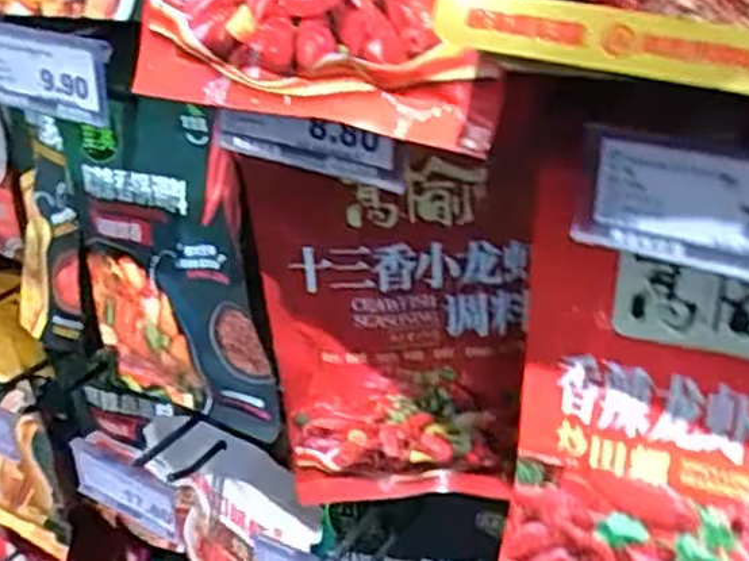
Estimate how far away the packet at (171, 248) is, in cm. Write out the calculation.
Edges: (151, 99), (213, 423)
Real size ~ 21.5 cm
Size in the image = sqrt((213 - 151)**2 + (423 - 99)**2) = 330 px
Focal length ~ 830 px
Depth = focal length * real size / size in the image = 830 * 21.5 / 330 = 54.1 cm
